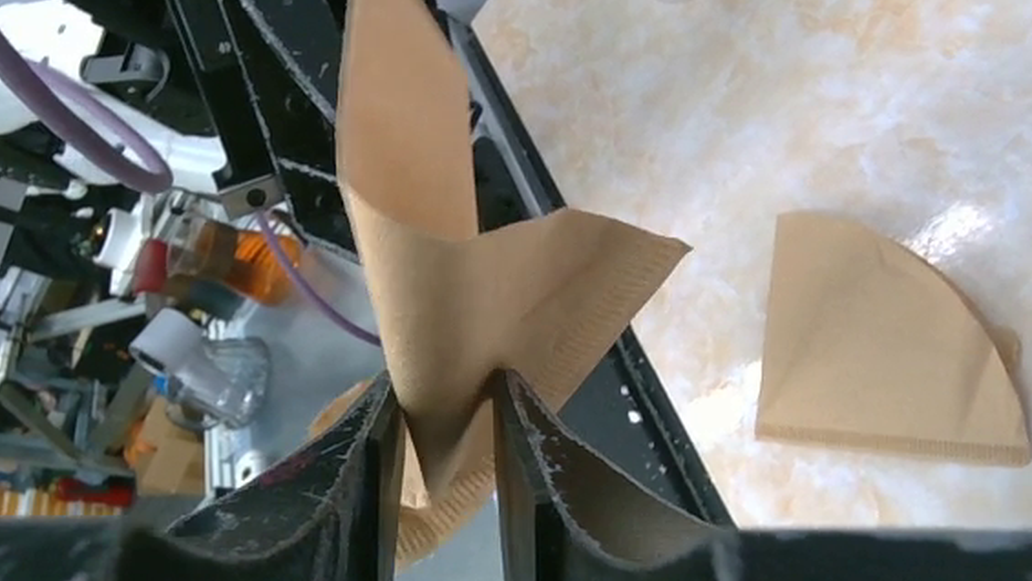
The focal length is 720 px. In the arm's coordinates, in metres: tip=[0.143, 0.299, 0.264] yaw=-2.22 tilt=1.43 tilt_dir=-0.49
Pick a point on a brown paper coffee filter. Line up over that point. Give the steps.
Brown paper coffee filter: pixel (883, 362)
Where the gripper would land: (912, 521)
Error right in the image ≈ 0.009 m (as if seen from straight overhead; perspective puts the point's pixel left of the landing spot)
Error up in the image ≈ 0.066 m
Image right, in the arm's axes = (cos(yaw), sin(yaw)) = (cos(-2.22), sin(-2.22)) = (-0.605, -0.797)
Image up, in the arm's axes = (-sin(yaw), cos(yaw)) = (0.797, -0.605)
Move = error right · image right + error up · image up = 0.009 · (-0.605, -0.797) + 0.066 · (0.797, -0.605) = (0.047, -0.047) m
Target = tip + move = (0.143, 0.299) + (0.047, -0.047) = (0.190, 0.252) m
Length of the move = √(0.047² + (-0.047)²) = 0.066 m
Lined up before moving (within 0.02 m)? 0.066 ≥ 0.02, so no
